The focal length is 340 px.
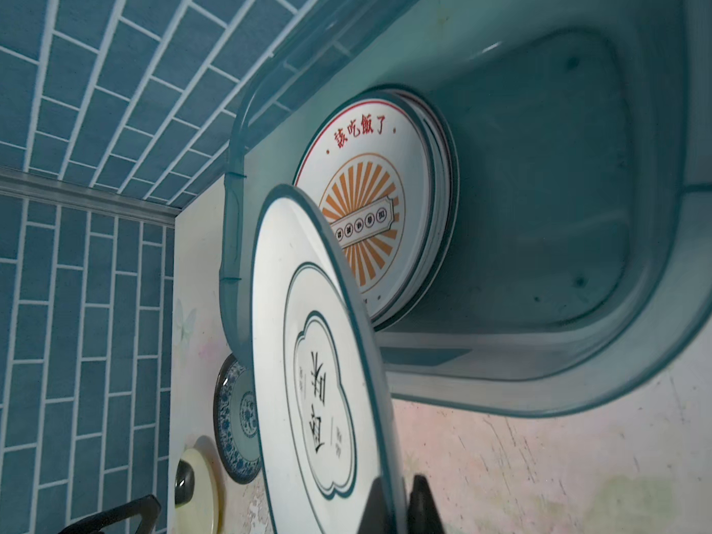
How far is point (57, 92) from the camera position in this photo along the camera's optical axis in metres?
0.477

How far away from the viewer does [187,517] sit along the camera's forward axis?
1.774 ft

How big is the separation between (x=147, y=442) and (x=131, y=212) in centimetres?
42.3

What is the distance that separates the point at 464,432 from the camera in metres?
0.235

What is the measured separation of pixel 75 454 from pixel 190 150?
1.712 ft

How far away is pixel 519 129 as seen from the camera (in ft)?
0.765

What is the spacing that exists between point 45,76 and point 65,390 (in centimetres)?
46.4

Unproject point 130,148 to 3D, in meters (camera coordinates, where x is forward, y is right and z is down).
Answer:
(0.591, -0.346, -0.169)

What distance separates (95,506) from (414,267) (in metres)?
0.742

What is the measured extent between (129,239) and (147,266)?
56 mm

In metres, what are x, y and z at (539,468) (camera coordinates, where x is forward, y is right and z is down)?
(0.196, 0.114, 0.116)

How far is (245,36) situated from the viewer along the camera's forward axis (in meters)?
0.400

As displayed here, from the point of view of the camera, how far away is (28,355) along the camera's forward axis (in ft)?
2.028

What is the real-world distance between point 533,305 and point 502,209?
66 millimetres

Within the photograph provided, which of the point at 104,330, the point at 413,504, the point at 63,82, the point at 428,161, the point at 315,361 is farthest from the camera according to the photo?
the point at 104,330

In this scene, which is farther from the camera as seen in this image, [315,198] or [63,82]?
[63,82]

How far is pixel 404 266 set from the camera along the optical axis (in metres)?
0.244

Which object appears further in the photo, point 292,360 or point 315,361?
point 292,360

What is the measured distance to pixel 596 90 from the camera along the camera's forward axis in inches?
7.90

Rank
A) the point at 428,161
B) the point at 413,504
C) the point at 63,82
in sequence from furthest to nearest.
the point at 63,82 > the point at 428,161 > the point at 413,504

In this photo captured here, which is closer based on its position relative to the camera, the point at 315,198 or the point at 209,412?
the point at 315,198

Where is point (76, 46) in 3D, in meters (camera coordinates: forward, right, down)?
(0.414, -0.290, -0.214)

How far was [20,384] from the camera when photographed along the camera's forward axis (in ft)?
1.986
